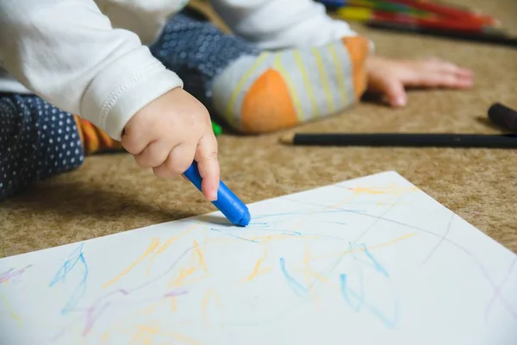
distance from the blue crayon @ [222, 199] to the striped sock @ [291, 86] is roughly 0.16 metres
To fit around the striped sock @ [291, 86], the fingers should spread 0.05 metres.
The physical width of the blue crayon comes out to 0.01 metres.
